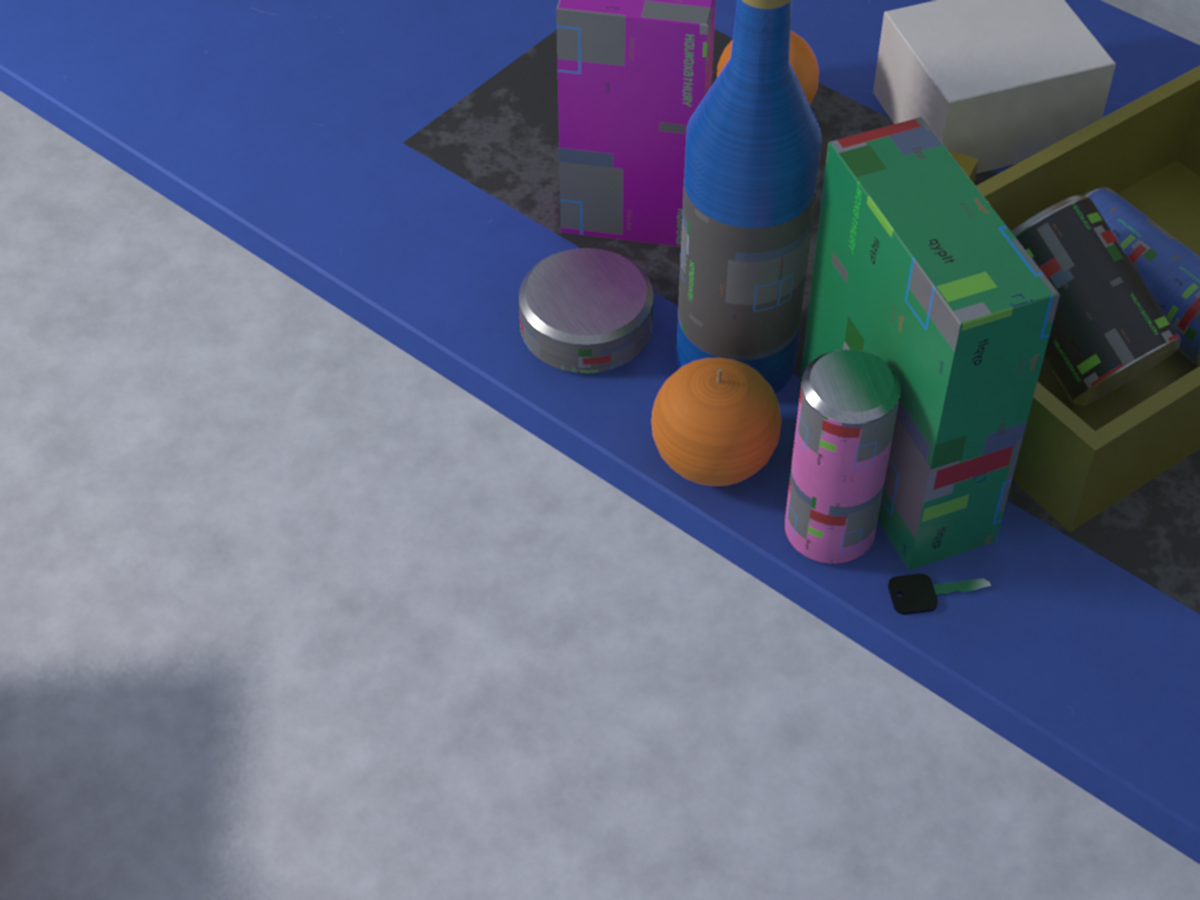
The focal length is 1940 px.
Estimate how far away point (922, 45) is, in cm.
132.0
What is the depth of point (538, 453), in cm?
236.6
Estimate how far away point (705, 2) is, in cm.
116.8
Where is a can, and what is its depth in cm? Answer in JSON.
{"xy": [586, 310], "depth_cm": 121.2}
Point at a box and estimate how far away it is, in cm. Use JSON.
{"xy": [934, 325], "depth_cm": 99.5}
